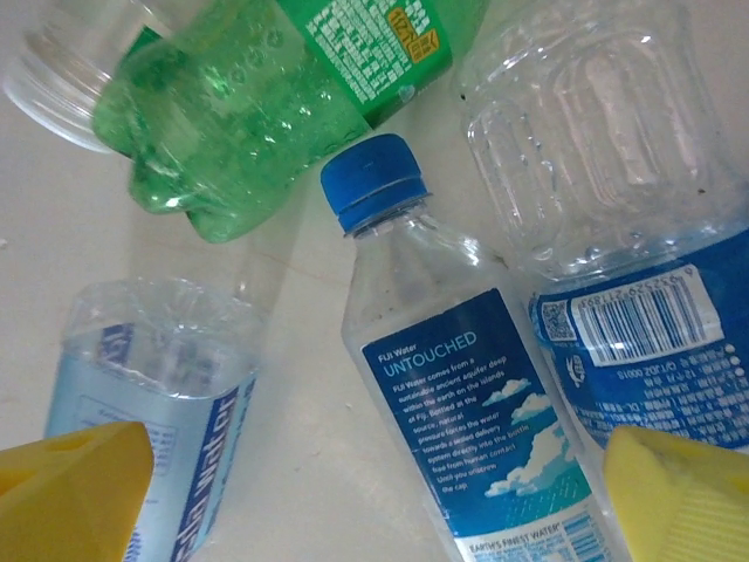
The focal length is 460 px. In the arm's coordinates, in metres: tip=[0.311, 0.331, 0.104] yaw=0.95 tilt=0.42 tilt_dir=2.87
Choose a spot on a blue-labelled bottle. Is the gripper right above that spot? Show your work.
Blue-labelled bottle: at (433, 386)
Spot straight below the gripper: (395, 395)
Error right in the image ≈ 0.010 m
Error up in the image ≈ 0.003 m
Image right, in the arm's axes = (cos(yaw), sin(yaw)) = (cos(0.95), sin(0.95)) = (0.582, 0.813)
Image up, in the arm's axes = (-sin(yaw), cos(yaw)) = (-0.813, 0.582)
Move = error right * image right + error up * image up = 0.010 * (0.582, 0.813) + 0.003 * (-0.813, 0.582) = (0.003, 0.010) m
New position = tip + move = (0.311, 0.331) + (0.003, 0.010) = (0.314, 0.341) m
Length of the move = sqrt(0.003^2 + 0.010^2) = 0.010 m
Lined up (within 0.02 m)? 0.010 < 0.02, so yes
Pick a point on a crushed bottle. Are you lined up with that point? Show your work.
Crushed bottle: at (152, 386)
Spot straight below the gripper: (395, 395)
Error right in the image ≈ -0.074 m
Error up in the image ≈ -0.001 m
Image right, in the arm's axes = (cos(yaw), sin(yaw)) = (cos(0.95), sin(0.95)) = (0.582, 0.813)
Image up, in the arm's axes = (-sin(yaw), cos(yaw)) = (-0.813, 0.582)
Move = error right * image right + error up * image up = -0.074 * (0.582, 0.813) + (-0.001) * (-0.813, 0.582) = (-0.042, -0.061) m
New position = tip + move = (0.311, 0.331) + (-0.042, -0.061) = (0.269, 0.270) m
Length of the move = sqrt((-0.042)^2 + (-0.061)^2) = 0.074 m
Lined up (within 0.02 m)? 0.074 >= 0.02, so no
